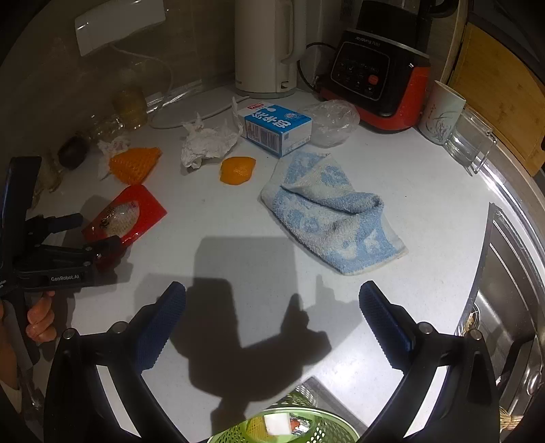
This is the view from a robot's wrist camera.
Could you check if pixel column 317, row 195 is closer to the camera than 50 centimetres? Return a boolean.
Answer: true
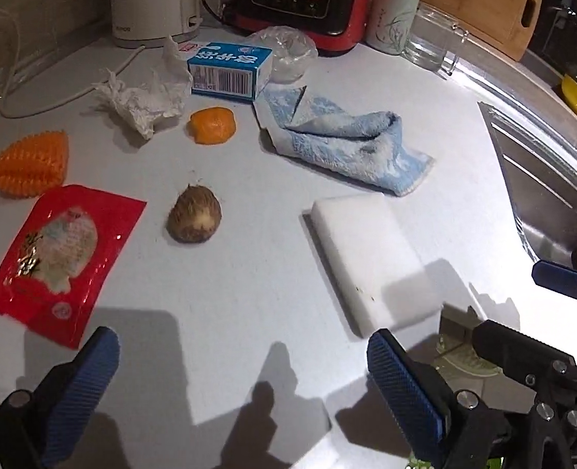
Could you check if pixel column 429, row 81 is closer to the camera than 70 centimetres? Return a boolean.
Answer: true
